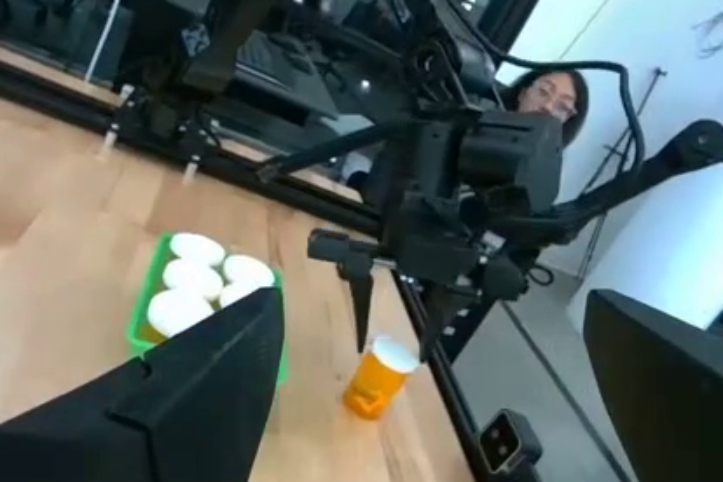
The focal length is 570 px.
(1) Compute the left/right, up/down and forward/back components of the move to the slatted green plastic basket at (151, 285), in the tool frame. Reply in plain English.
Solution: The TCP reaches the slatted green plastic basket at (151, 285) after a tool-frame translation of 18 centimeters left, 15 centimeters down and 29 centimeters forward.
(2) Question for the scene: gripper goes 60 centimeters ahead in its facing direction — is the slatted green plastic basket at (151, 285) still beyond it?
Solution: Nope
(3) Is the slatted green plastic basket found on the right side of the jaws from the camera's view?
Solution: Nope
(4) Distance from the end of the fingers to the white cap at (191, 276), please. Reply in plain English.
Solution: From the end effector fingertips to the white cap at (191, 276) it is 36 centimeters.
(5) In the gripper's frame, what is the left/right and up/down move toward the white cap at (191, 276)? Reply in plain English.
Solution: To line the gripper up with the white cap at (191, 276) in its own frame, it should move 15 centimeters left and 14 centimeters down.
